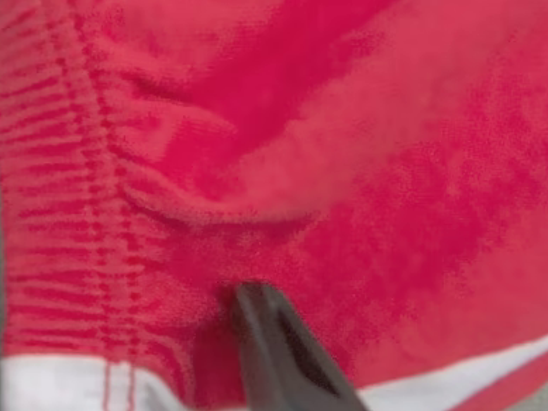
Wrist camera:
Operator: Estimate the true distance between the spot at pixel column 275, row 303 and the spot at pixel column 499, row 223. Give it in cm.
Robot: Just about 7.6 centimetres.
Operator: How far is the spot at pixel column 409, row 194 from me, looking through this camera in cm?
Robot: Approximately 13.8 centimetres.
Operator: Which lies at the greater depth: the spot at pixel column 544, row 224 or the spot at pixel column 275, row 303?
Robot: That would be the spot at pixel column 544, row 224.
